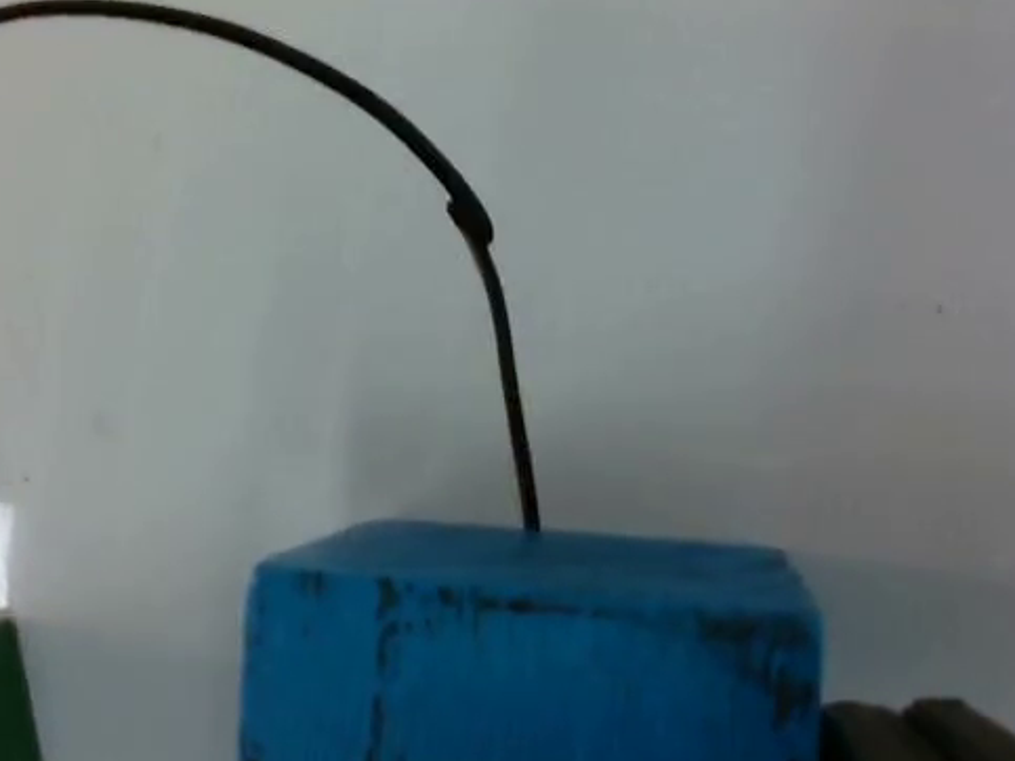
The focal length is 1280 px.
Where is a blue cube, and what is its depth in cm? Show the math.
Location: (509, 724)
Opposite edges: (244, 720), (818, 720)
Apparent size = 818 − 244 = 574 px
True size ≈ 4.8 cm
Distance from the camera = focal length × true size ÷ apparent size = 1280 × 4.8 ÷ 574 = 10.7 cm
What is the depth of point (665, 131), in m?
0.16
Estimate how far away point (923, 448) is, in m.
0.15
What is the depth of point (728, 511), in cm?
16.0
